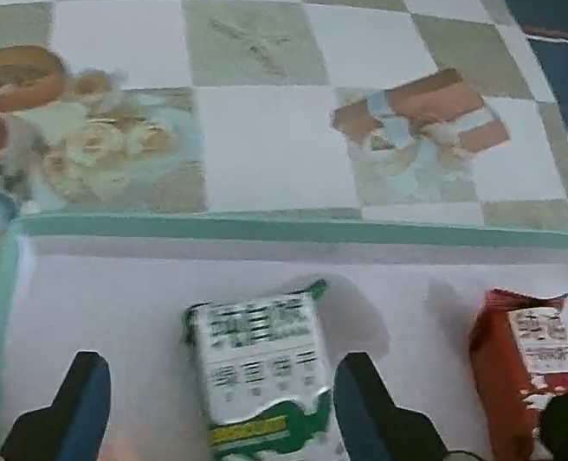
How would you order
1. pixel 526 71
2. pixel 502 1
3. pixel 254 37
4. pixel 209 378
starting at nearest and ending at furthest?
pixel 209 378
pixel 254 37
pixel 526 71
pixel 502 1

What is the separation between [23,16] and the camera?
0.740ft

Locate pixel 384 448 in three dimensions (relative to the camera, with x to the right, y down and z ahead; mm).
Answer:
(18, 37, 85)

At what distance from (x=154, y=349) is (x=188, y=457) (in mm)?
40

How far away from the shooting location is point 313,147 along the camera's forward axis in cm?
23.3

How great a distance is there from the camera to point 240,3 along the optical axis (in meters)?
0.259

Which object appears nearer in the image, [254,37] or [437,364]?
[437,364]

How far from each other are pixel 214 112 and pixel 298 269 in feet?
0.258

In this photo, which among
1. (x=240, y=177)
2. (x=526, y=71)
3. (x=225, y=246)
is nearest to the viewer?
(x=225, y=246)

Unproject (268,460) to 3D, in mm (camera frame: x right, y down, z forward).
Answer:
(-3, 70, 151)

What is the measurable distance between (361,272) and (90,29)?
16.9 cm

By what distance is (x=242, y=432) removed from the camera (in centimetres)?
15.4

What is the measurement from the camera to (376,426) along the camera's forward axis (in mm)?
91

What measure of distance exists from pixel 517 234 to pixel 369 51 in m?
0.123

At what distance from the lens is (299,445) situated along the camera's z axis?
0.155 meters

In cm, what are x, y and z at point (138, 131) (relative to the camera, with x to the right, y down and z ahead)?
(-6.1, -4.2, 21.5)

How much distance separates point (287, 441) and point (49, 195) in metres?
0.129

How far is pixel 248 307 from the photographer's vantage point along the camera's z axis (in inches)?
6.73

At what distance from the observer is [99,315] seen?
180 mm

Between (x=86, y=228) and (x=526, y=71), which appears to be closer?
(x=86, y=228)

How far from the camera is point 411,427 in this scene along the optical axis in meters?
0.090

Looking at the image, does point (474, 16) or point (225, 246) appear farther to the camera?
point (474, 16)
